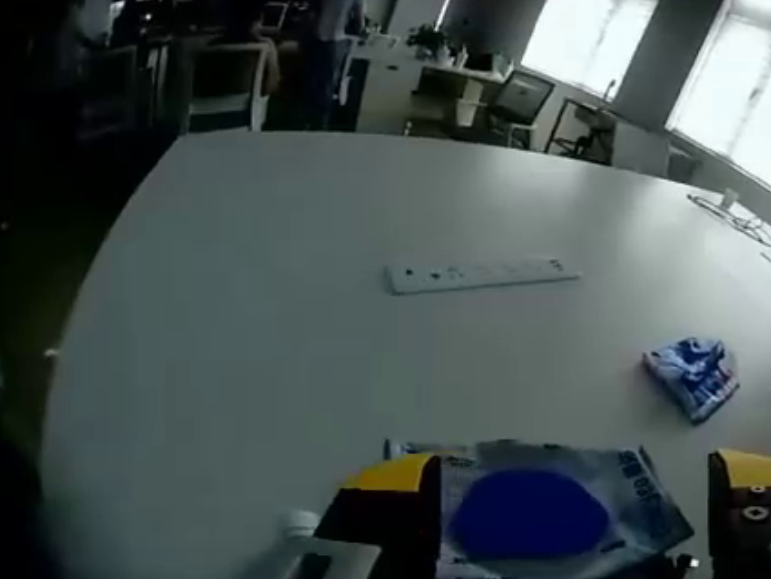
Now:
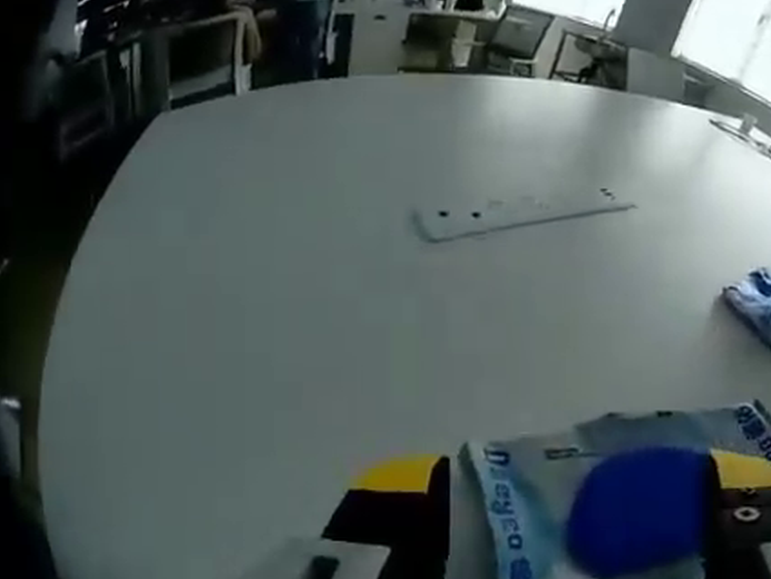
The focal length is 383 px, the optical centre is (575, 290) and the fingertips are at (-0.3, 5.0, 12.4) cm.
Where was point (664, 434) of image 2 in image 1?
[548, 462]
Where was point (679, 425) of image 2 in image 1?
[564, 457]
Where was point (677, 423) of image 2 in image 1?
[562, 455]
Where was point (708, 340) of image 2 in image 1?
[623, 398]
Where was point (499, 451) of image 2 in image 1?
[414, 450]
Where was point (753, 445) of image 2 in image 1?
[629, 482]
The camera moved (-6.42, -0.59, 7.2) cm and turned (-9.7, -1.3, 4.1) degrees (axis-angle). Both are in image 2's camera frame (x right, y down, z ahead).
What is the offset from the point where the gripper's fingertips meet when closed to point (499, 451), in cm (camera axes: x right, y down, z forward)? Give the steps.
Match in image 1: (414, 450)
Lens distortion: too large to triangulate
Estimated depth ≈ 19.6 cm
Right of the camera ≈ -4.2 cm
Down from the camera ≈ 8.9 cm
From the fingertips = (right, down, depth) - fingertips = (-4.2, 8.9, 19.6) - (-0.3, 5.0, 12.4) = (-3.9, 3.9, 7.2) cm
Is that point where the fingertips would close? no
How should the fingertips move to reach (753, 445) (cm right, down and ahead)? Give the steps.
Match in image 1: (629, 482)
Lens distortion: too large to triangulate
Estimated depth ≈ 23.4 cm
Right of the camera ≈ 12.6 cm
Down from the camera ≈ 10.9 cm
From the fingertips = (right, down, depth) - fingertips = (12.6, 10.9, 23.4) - (-0.3, 5.0, 12.4) = (12.9, 5.9, 11.0) cm
Is that point where the fingertips would close? no
